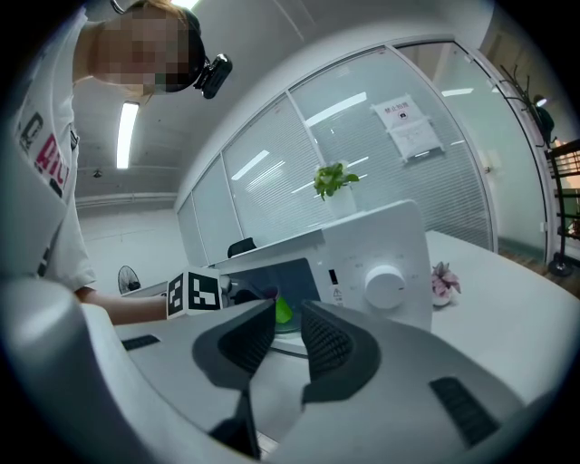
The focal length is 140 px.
Distance to the spot at pixel x=207, y=203 exceeds distance to the spot at pixel x=338, y=217 by how much?
It's 1531 mm farther away.
How far does the camera sit from the spot at pixel x=375, y=250?
It's 117 mm away.
Estimate depth: the spot at pixel x=297, y=114.
It's about 1021 mm away.
Estimate the camera's range to the spot at pixel x=369, y=122.
It's roughly 772 mm from the lens.
Guess how far the spot at pixel x=240, y=285 is from the lens.
Depth: 256 mm.
At what distance from the camera does the spot at pixel x=249, y=160 appear?
About 1344 mm.
